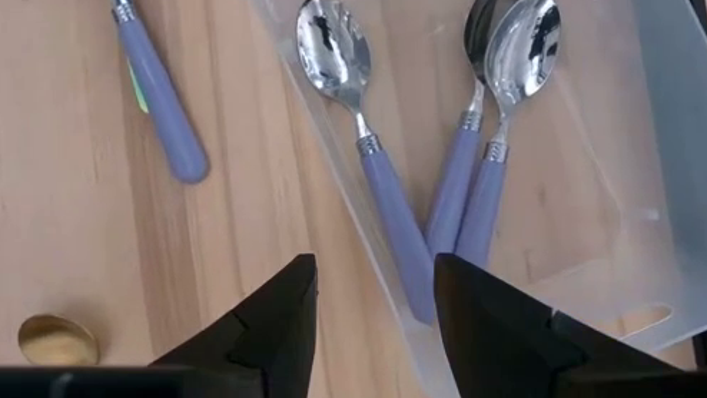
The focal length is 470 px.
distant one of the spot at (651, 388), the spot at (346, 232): The spot at (346, 232).
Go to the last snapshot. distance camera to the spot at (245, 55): 24.0 cm.
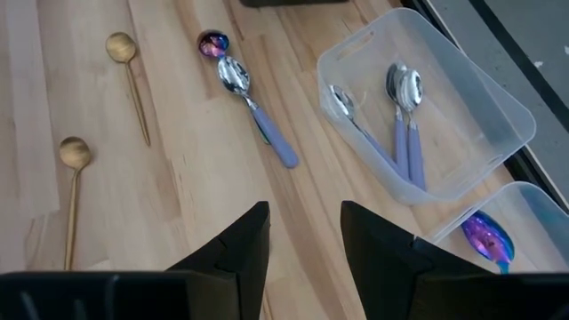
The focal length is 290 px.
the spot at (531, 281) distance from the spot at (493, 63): 172.6 cm.
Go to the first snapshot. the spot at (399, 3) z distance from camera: 24.2 cm.
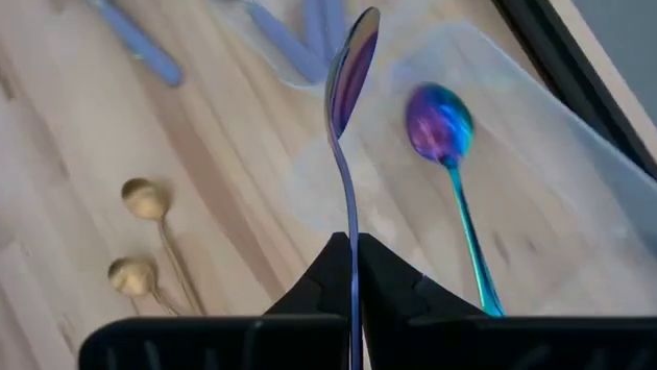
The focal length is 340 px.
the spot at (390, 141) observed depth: 26.1 cm.
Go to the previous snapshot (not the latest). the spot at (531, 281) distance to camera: 3.6 cm.
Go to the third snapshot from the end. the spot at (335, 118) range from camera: 24.0 cm.
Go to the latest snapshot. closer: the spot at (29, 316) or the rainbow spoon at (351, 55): The rainbow spoon at (351, 55).
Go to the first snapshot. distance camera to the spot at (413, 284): 22.3 cm.
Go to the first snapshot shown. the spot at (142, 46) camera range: 22.7 cm.
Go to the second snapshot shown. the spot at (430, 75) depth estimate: 38.9 cm.
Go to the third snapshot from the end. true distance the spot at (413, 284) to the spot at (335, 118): 9.3 cm.
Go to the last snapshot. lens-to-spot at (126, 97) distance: 30.5 cm.
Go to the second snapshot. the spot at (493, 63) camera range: 136.5 cm.
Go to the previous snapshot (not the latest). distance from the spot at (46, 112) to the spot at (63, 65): 7.6 cm.
